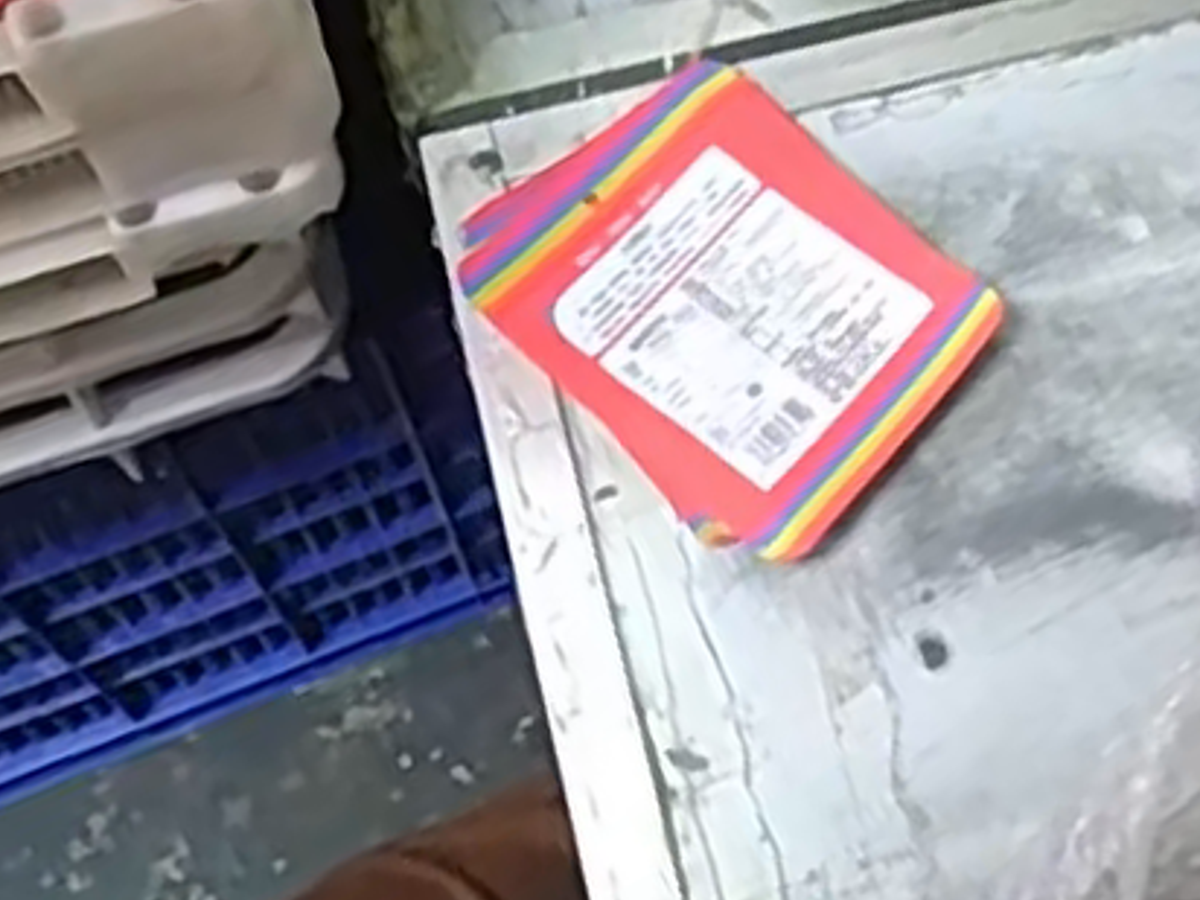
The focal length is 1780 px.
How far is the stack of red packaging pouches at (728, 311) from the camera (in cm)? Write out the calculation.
Endpoints: (489, 197), (850, 507)
Physical span ≈ 15.4 cm
Span in pixels = √((850 − 489)² + (507 − 197)²) = 476 px
Depth = focal length × physical span / span in pixels = 1780 × 15.4 / 476 = 57.6 cm
